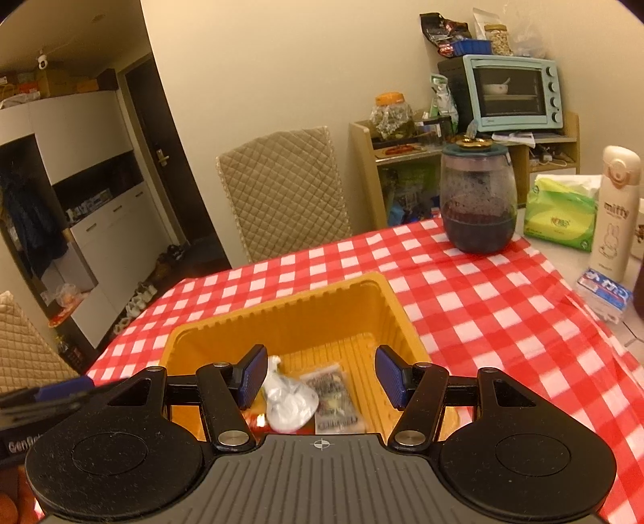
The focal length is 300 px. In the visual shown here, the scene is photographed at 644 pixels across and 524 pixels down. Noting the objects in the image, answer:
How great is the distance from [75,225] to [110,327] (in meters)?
0.83

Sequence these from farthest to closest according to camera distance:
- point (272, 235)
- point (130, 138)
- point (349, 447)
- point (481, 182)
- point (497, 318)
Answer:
1. point (130, 138)
2. point (272, 235)
3. point (481, 182)
4. point (497, 318)
5. point (349, 447)

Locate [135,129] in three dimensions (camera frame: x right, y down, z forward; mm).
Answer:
(-1908, -1511, 2358)

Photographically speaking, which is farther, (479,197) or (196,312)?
(196,312)

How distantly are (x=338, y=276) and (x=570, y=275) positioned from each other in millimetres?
366

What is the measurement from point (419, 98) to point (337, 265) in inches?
40.32

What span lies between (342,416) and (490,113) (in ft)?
3.63

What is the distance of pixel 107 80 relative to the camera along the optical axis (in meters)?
1.89

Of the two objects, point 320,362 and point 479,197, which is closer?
point 320,362

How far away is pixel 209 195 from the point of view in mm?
1314

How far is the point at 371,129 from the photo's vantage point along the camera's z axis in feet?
3.43

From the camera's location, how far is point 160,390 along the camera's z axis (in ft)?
0.24

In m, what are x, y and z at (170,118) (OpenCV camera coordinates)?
(-1.537, -1.616, 2.447)

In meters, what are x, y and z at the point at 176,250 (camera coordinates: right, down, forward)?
(-1.514, -0.283, 2.857)

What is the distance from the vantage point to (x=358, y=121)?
3.723 ft

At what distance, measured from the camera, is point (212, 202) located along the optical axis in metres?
1.33

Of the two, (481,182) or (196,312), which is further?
(196,312)

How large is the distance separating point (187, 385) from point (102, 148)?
9.690ft

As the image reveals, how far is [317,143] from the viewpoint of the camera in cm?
101.3

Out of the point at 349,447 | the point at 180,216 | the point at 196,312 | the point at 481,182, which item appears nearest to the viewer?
the point at 349,447

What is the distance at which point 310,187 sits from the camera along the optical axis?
1.08 meters

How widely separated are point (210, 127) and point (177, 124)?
0.17 metres

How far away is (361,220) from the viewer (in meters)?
1.35
